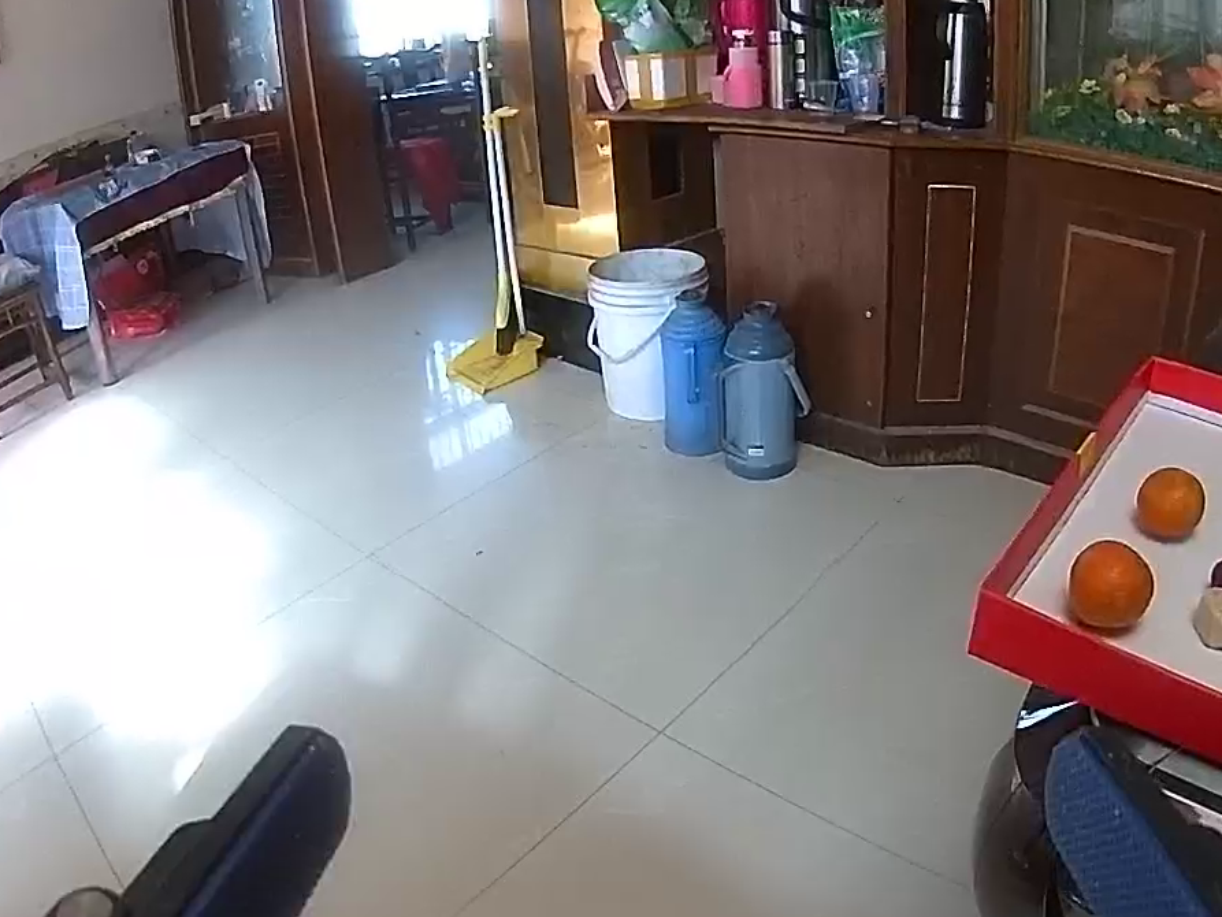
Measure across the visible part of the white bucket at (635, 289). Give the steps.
Actual size ≈ 43.8 cm
Edge pixels: (647, 249), (647, 420)
Apparent size = 420 - 249 = 171 px
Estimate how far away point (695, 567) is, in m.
1.62
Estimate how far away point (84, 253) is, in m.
2.44
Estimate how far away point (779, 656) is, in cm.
139.3
